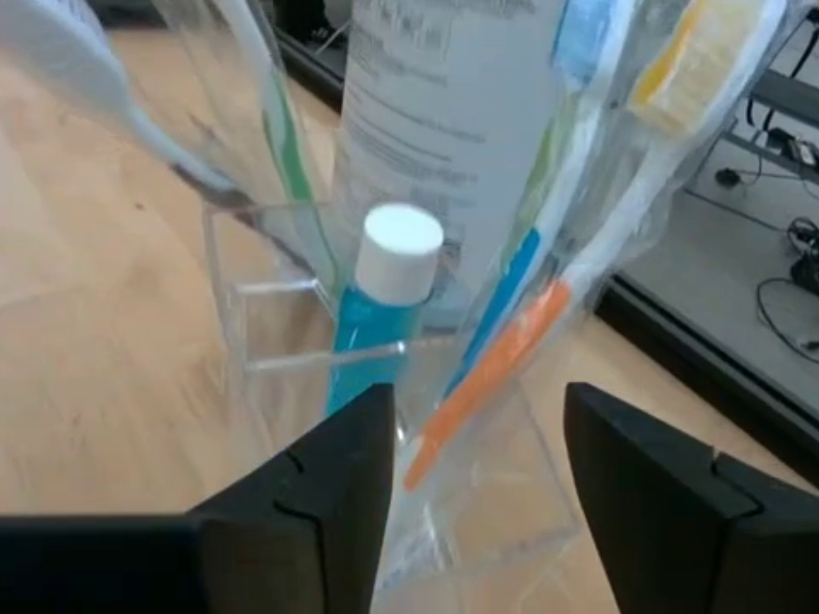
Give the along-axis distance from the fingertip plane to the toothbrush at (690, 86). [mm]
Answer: 18 millimeters forward.
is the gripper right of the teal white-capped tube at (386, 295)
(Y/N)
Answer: Y
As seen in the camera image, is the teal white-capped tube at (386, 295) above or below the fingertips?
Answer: In the camera image, the teal white-capped tube at (386, 295) is above the fingertips.
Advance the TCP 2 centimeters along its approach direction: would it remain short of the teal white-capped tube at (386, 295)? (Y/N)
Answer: Y
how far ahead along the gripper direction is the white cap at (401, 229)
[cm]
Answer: Something like 5.1 centimeters.
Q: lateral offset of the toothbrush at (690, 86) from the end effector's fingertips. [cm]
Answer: I'd say 4.0 centimeters to the right.
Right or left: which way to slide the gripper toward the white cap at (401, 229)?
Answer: That's left.
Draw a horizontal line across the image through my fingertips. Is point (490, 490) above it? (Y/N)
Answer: N.
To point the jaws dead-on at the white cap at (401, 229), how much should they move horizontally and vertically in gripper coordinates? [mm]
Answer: You'd move 17 millimeters to the left and 24 millimeters up.
